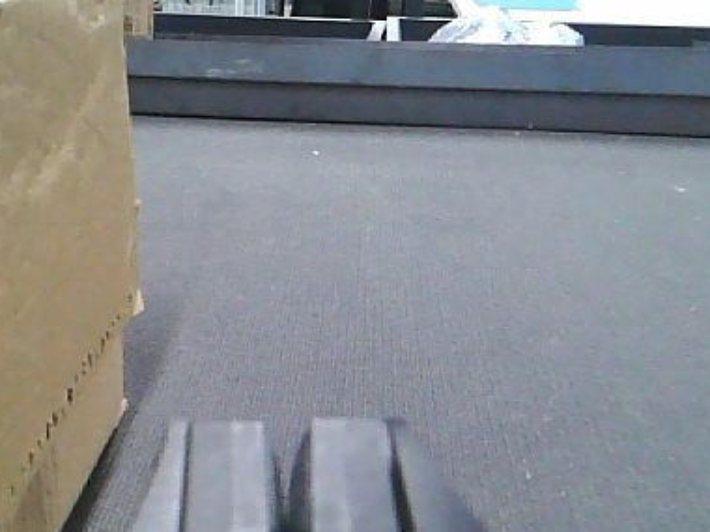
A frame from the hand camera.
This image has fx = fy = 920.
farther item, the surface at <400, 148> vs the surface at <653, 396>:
surface at <400, 148>
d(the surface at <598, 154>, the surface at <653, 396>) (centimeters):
42
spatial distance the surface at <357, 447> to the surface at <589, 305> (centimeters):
48
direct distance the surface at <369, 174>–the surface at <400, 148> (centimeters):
9
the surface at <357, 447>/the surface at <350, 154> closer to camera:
surface at <357, 447>
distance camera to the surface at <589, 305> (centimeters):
56
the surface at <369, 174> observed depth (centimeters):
80
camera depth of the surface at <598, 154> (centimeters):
85
